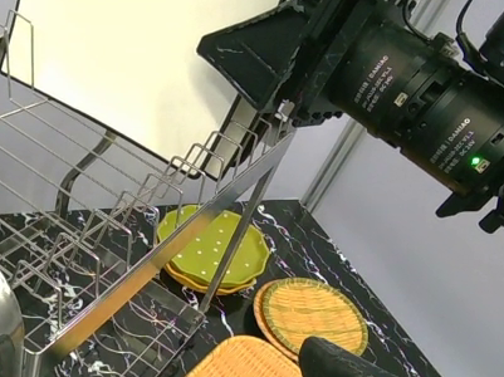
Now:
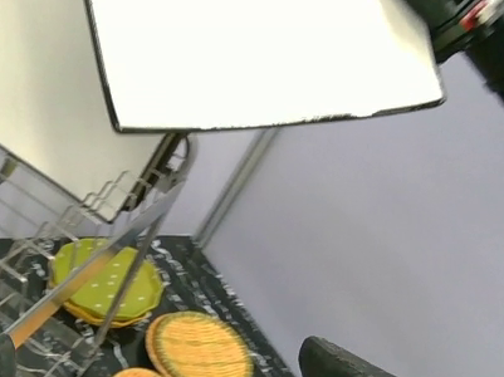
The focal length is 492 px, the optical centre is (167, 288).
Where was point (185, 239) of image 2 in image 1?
[292, 203]
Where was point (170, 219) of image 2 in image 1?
[275, 182]
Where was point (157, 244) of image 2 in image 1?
[262, 209]
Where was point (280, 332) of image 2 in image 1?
[398, 301]
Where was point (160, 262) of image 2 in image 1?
[265, 227]
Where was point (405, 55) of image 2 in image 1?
out of view
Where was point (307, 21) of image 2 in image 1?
out of view
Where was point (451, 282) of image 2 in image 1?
out of view
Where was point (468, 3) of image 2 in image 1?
out of view
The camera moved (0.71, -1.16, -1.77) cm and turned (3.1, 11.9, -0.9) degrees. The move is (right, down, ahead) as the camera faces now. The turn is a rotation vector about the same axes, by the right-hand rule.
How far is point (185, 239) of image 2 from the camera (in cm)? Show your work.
Same point in image 1: (292, 203)
Lens distortion: small
With the camera's turn undone = (292, 203) rotated by (-3.1, -11.9, 0.9) degrees = (188, 234)
Shift in y = 234 − 239 = -5 px, too small to triangulate
Depth ≈ 113.8 cm
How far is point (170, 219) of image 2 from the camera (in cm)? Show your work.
Same point in image 1: (275, 182)
Lens distortion: small
With the camera's turn undone = (275, 182) rotated by (-3.1, -11.9, 0.9) degrees = (172, 213)
Shift in y = 213 − 219 = -6 px, too small to triangulate
Depth ≈ 107.9 cm
